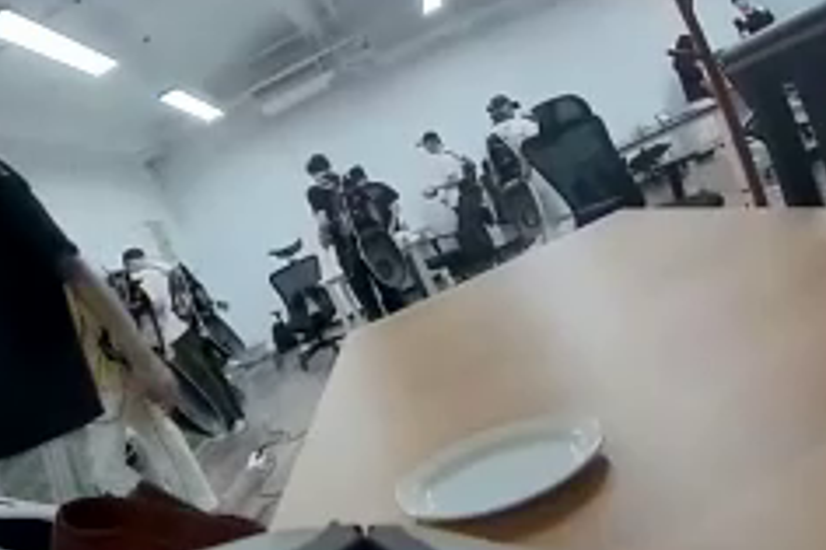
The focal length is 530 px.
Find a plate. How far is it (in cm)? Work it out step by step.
Pixel: (502, 467)
Edges: (400, 514), (601, 433)
Size in pixels = sqrt((601 - 400)**2 + (514 - 433)**2) = 217 px
Physical size ~ 16.2 cm
Distance = focal length * physical size / size in pixels = 530 * 16.2 / 217 = 39.6 cm
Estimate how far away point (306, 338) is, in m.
4.794
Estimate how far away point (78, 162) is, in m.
4.516
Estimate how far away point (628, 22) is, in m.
4.511
